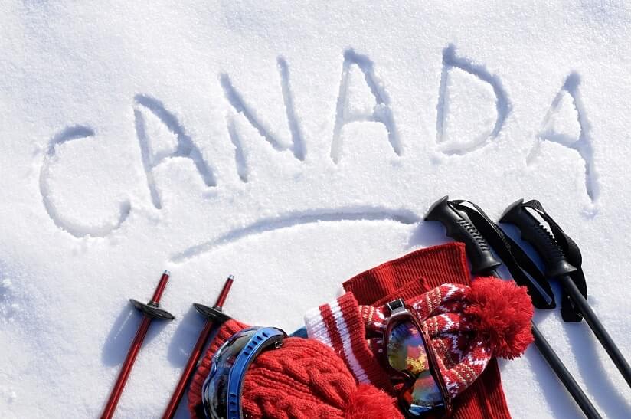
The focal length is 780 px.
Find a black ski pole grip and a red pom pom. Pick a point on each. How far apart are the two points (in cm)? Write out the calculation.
Black ski pole grip: pixel (464, 235), depth: about 117.1 cm
Red pom pom: pixel (501, 315), depth: about 108.4 cm
Difference across the image: about 11.4 cm
Depth difference = 117.1 - 108.4 = 8.7 cm
Distance = sqrt(difference across the image^2 + depth difference^2) = sqrt(11.4^2 + 8.7^2) = 14.3 cm
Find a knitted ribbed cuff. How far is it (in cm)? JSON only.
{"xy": [347, 338], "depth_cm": 109.9}
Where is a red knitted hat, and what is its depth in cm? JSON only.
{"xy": [444, 322], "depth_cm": 110.9}
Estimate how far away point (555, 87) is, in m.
1.256
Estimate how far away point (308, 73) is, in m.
1.236
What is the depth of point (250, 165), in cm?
120.0
